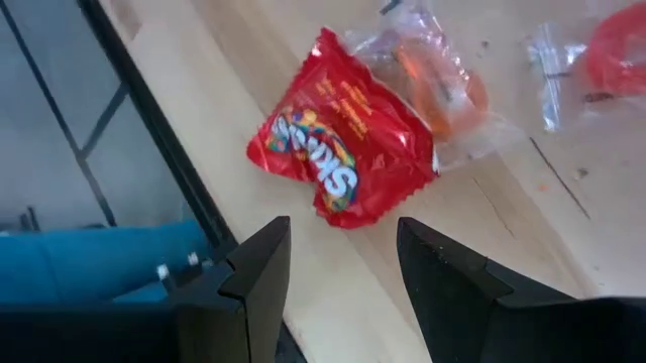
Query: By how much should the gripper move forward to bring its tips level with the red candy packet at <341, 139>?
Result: About 3.4 centimetres.
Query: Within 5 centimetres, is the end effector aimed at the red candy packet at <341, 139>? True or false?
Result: True.
